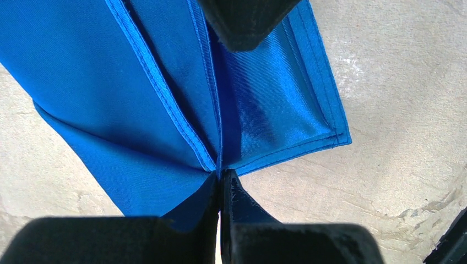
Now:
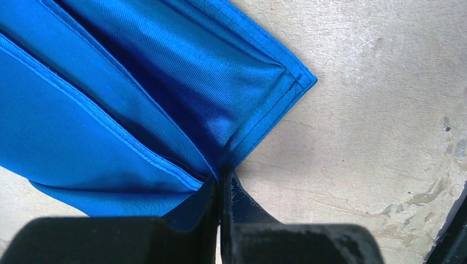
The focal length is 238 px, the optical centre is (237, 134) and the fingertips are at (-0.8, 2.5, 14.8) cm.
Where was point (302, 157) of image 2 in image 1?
[344, 158]
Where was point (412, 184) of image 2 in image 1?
[430, 192]
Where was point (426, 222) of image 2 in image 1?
[433, 227]
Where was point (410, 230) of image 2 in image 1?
[418, 233]
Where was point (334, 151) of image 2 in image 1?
[374, 156]
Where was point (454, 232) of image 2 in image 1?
[453, 239]
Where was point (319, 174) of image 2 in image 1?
[354, 175]
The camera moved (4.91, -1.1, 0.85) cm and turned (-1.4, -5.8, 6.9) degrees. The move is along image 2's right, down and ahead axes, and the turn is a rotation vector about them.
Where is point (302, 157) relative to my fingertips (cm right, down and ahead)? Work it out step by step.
Match in image 1: (344, 158)
Lens distortion: small
Corrected for the turn = (344, 158) rotated by (1.4, 5.8, -6.9) degrees = (376, 138)
Parallax in x = 376 - 302 = 74 px
Pixels from centre = 376 - 237 = 139 px
Depth = (focal length * move right - pixels from centre * move ahead) / parallax = (238 * 4.91 - 139 * 0.85) / 74 = (1168.58 - 118.15) / 74 = 1050.43 / 74 = 14.2 cm
Right of the camera = (x - centre x) * depth / focal length = (302 - 237) * 14.2 / 238 = 3.9 cm
Down from the camera = (y - centre y) * depth / focal length = (157 - 134) * 14.2 / 238 = 1.4 cm
From the fingertips = (right, down, depth) - fingertips = (3.9, 1.4, 14.2) - (-0.8, 2.5, 14.8) = (4.7, -1.1, -0.6) cm
Would closing now pinch that exact spot? maybe
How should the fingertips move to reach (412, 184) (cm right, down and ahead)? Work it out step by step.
Match in image 1: (430, 192)
Lens distortion: small
Corrected for the turn = (430, 192) rotated by (1.4, 5.8, -6.9) degrees = (479, 164)
Parallax in x = 479 - 412 = 67 px
Pixels from centre = 479 - 237 = 242 px
Depth = (focal length * move right - pixels from centre * move ahead) / parallax = (238 * 4.91 - 242 * 0.85) / 67 = (1168.58 - 205.7) / 67 = 962.88 / 67 = 14.4 cm
Right of the camera ~ 10.8 cm
Down from the camera ~ 3.1 cm
From the fingertips = (right, down, depth) - fingertips = (10.8, 3.1, 14.4) - (-0.8, 2.5, 14.8) = (11.6, 0.6, -0.4) cm
Would closing now pinch that exact spot? no
